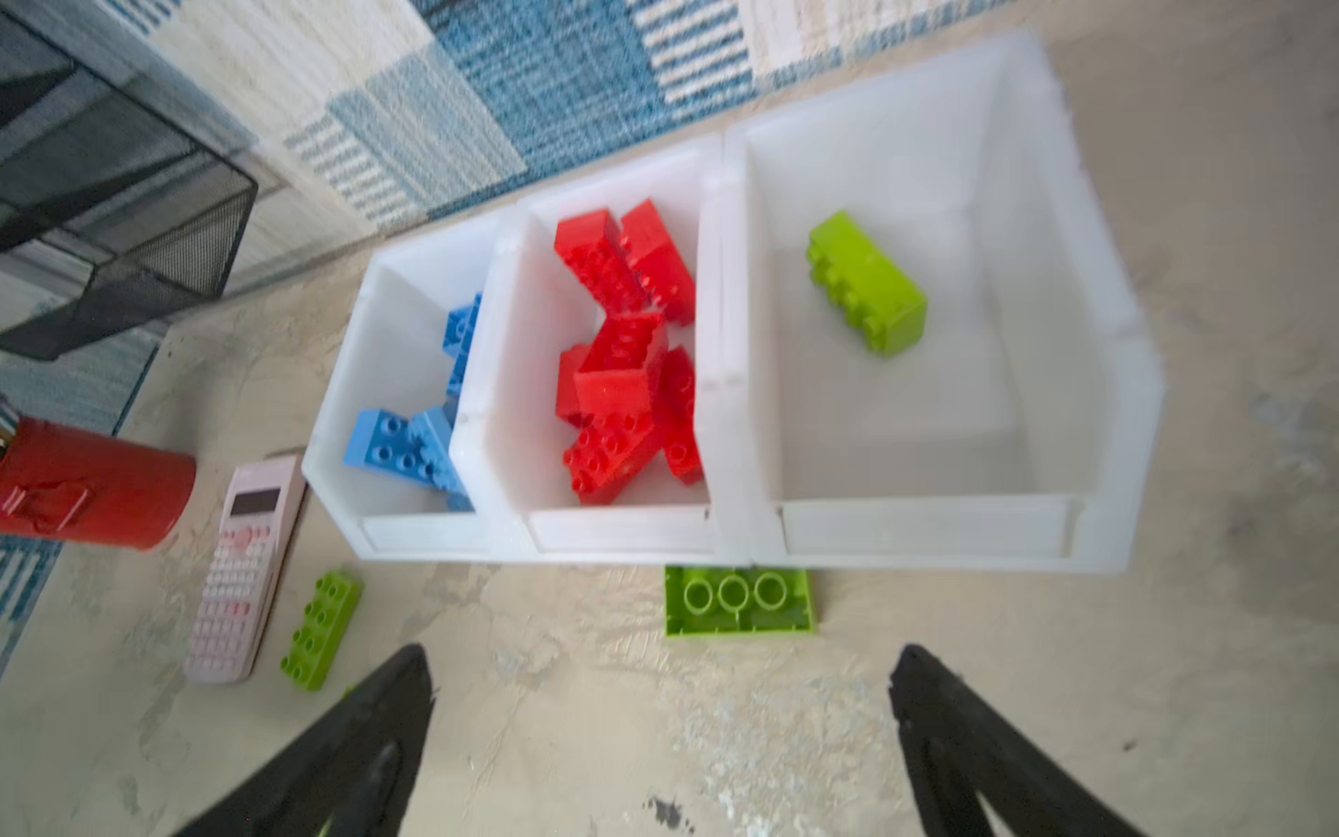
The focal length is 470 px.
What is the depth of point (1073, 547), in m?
0.152
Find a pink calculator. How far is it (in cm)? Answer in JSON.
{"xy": [262, 501], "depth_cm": 37.4}
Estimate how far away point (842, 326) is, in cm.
24.5
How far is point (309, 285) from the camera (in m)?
0.511
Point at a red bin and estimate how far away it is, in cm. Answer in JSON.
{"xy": [104, 492], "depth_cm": 40.6}
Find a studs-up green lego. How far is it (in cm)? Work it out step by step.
Pixel: (881, 300)
Endpoints: (814, 228), (916, 342)
Apparent size = √((916 − 814)² + (342 − 228)²) = 153 px
True size ≈ 7.1 cm
Distance from the camera = focal length × true size ÷ apparent size = 470 × 7.1 ÷ 153 = 21.8 cm
